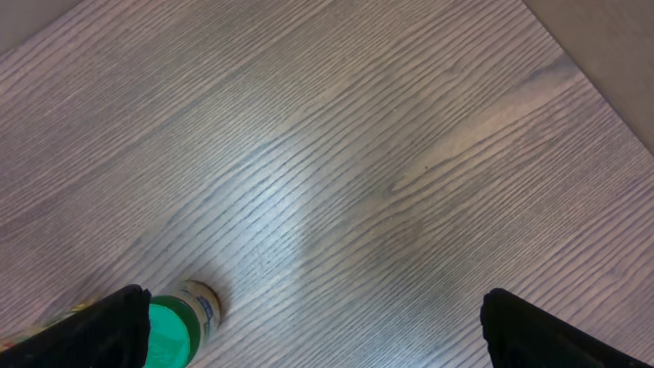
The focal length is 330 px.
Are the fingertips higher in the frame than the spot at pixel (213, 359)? Yes.
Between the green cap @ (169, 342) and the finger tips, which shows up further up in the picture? The finger tips.
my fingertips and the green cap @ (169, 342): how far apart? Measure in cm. Around 22.8 cm.
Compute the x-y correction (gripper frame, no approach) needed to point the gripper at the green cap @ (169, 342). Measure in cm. Left 12.4 cm, then down 15.4 cm.
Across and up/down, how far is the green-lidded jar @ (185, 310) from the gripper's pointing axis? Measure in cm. Left 11.6 cm, then down 14.0 cm.
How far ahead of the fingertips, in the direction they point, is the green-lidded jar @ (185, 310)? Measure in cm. Around 13.3 cm.
